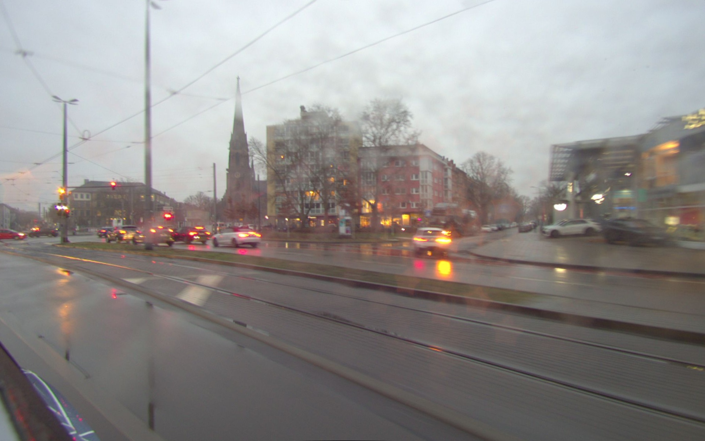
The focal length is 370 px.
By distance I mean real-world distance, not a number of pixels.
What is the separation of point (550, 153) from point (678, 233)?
1141 centimetres

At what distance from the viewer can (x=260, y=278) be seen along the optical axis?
10187 millimetres

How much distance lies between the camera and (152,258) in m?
17.2

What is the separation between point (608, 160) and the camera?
115 ft

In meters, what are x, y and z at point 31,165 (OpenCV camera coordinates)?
(-20.92, -3.45, 24.28)

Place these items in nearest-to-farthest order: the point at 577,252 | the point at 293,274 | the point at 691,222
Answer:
the point at 293,274 → the point at 577,252 → the point at 691,222

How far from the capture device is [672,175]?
24100mm

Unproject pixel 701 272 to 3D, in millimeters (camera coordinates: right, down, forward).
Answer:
(10821, 1577, 11187)

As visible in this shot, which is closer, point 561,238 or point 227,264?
point 227,264

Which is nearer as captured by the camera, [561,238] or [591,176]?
[561,238]

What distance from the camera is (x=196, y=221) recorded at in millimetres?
69348

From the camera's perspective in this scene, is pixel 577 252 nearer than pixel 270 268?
No

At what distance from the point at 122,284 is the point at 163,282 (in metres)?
0.93

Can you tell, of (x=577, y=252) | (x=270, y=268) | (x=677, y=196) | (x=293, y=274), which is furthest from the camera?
(x=677, y=196)

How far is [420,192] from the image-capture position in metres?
76.4

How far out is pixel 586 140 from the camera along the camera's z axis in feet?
93.2

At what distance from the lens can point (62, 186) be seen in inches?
1416

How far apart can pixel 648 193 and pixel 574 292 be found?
75.5 ft

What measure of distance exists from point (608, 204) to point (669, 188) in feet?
51.0

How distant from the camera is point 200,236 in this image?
99.1 feet

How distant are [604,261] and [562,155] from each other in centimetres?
1913

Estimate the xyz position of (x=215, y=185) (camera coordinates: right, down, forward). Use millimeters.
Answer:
(-19080, -4749, 53108)

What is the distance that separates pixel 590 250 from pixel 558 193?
59.1 metres
